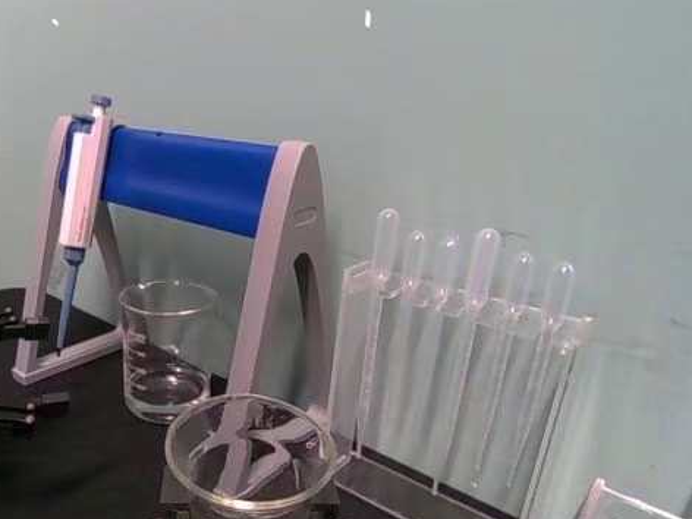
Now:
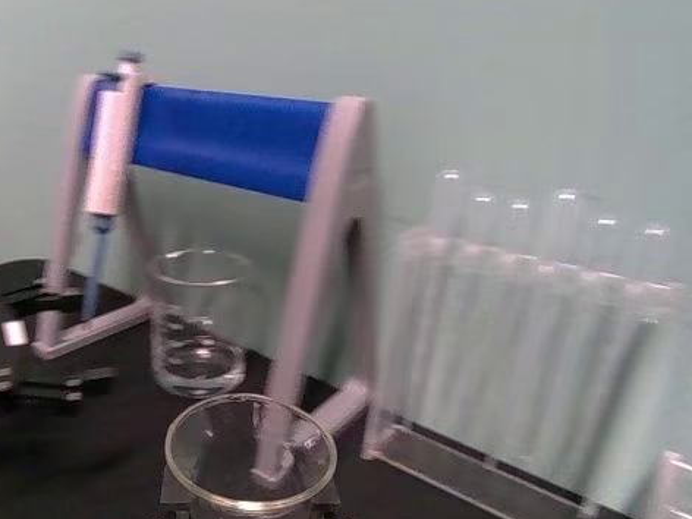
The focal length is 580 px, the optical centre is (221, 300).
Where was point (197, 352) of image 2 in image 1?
[166, 379]
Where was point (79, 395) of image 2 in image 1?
[33, 417]
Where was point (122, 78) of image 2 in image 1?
[92, 121]
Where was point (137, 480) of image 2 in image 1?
[97, 500]
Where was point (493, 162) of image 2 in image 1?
[432, 202]
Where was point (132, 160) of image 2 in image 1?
[101, 197]
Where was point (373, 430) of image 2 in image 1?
hidden
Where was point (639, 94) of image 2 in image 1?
[555, 143]
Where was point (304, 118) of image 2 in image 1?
[255, 159]
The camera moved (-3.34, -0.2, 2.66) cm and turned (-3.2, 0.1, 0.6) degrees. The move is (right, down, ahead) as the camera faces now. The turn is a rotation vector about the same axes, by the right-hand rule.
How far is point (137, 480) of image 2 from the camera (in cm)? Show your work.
Match in image 1: (97, 500)
Lens distortion: small
Corrected for the turn = (97, 500) rotated by (3.2, -0.1, -0.6) degrees = (100, 466)
Parallax in x = 100 - 137 = -37 px
Pixels from centre = 100 - 221 = -121 px
Depth = (focal length * move right - pixels from centre * move ahead) / parallax = (580 * (-3.34) - (-121) * 2.66) / (-37) = (-1937.2 - (-321.86)) / (-37) = -1615.34 / (-37) = 43.7 cm
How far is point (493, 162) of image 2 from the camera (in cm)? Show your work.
Match in image 1: (432, 202)
Lens distortion: small
Corrected for the turn = (432, 202) rotated by (3.2, -0.1, -0.6) degrees = (432, 166)
Parallax in x = 432 - 493 = -61 px
Pixels from centre = 432 - 221 = 211 px
Depth = (focal length * move right - pixels from centre * move ahead) / parallax = (580 * (-3.34) - 211 * 2.66) / (-61) = (-1937.2 - 561.26) / (-61) = -2498.46 / (-61) = 41.0 cm
